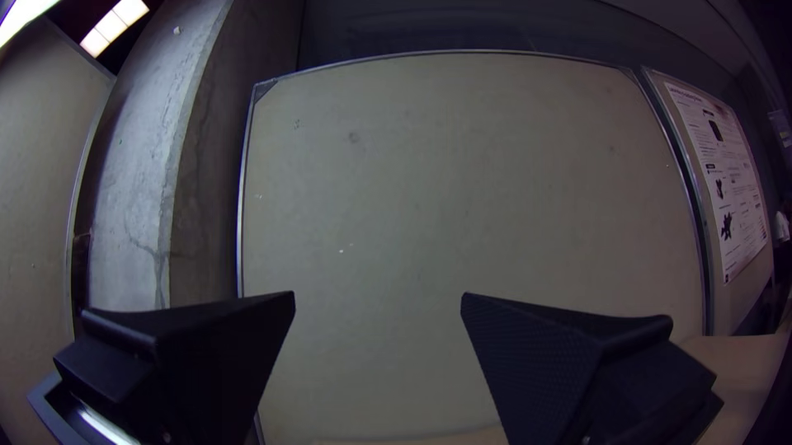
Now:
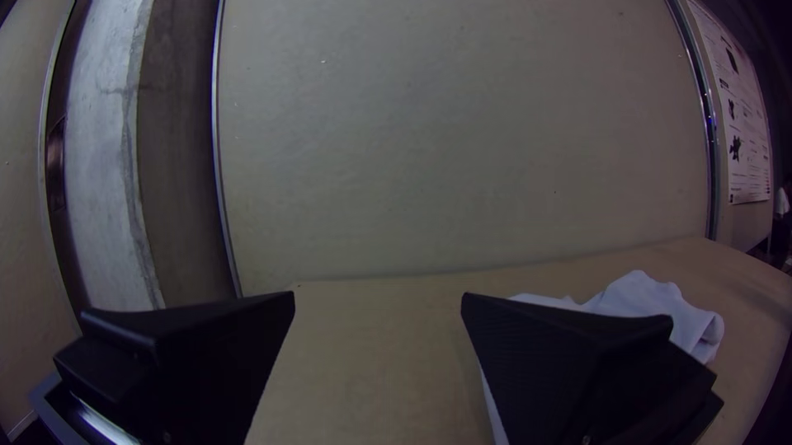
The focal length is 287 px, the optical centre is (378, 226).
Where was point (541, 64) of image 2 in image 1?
[538, 238]
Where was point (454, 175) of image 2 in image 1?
[458, 355]
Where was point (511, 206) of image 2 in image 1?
hidden
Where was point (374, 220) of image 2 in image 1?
[388, 395]
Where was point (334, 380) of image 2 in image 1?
out of view
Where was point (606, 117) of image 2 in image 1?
[599, 271]
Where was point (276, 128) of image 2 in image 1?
[299, 311]
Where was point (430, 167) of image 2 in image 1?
[437, 351]
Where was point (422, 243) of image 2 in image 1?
[430, 411]
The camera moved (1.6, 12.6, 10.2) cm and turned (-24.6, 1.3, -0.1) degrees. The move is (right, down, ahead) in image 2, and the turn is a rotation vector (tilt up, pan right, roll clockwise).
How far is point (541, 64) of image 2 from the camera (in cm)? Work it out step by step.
Same point in image 1: (538, 238)
Lens distortion: too large to triangulate
Estimated depth ≈ 47.5 cm
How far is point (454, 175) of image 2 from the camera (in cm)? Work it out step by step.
Same point in image 1: (458, 355)
Lens distortion: too large to triangulate
Estimated depth ≈ 54.5 cm
